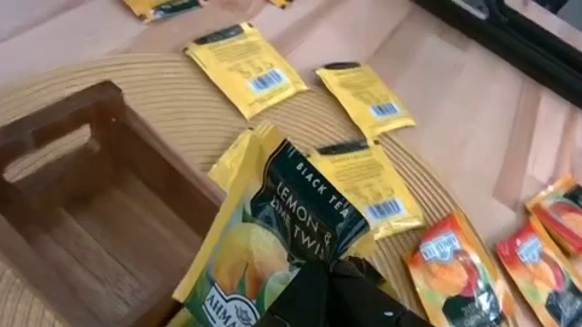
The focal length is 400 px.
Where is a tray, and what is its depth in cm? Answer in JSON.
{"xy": [94, 225], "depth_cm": 19.3}
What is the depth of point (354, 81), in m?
0.312
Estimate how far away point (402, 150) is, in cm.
30.0
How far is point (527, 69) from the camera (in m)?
0.420
